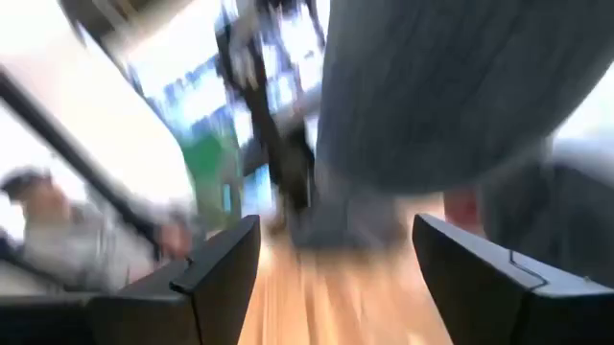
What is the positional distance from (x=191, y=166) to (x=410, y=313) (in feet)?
10.940

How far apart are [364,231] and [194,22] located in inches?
129.09

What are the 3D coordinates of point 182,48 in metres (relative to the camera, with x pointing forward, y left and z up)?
(3.203, 1.334, 1.287)

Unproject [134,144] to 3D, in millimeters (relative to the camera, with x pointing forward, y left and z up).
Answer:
(3178, 1816, 293)

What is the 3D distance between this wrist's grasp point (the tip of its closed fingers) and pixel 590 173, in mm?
225

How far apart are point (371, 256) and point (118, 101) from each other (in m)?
3.443

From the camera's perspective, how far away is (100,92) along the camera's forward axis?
307.1 cm

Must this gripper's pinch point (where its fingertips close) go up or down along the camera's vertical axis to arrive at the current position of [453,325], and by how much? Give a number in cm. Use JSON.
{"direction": "down", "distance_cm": 2.2}

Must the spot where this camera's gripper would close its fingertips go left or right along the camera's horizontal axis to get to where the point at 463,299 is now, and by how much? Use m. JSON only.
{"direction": "right", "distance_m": 0.028}

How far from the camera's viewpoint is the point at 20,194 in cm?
133.7

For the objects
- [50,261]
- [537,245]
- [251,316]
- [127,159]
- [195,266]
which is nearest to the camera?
[195,266]

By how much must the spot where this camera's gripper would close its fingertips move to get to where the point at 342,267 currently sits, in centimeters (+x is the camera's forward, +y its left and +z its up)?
(49.2, -4.8, -16.5)

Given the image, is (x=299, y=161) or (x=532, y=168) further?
(x=299, y=161)

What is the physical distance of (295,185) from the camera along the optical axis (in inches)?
27.78

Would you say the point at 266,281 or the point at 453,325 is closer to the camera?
the point at 453,325

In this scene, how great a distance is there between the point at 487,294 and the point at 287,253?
0.700 meters

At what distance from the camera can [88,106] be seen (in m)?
2.984

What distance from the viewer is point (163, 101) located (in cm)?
336.5

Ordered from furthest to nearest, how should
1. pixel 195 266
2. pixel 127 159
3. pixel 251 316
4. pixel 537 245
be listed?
pixel 127 159, pixel 251 316, pixel 537 245, pixel 195 266

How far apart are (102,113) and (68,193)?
1.966m

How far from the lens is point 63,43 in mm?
2931

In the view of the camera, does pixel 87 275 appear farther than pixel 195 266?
Yes

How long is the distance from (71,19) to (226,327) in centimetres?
401.8

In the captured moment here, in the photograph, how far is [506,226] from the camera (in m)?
0.293

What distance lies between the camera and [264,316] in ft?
1.960

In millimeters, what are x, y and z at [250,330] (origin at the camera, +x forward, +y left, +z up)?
(587, 115, -298)

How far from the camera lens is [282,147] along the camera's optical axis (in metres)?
0.667
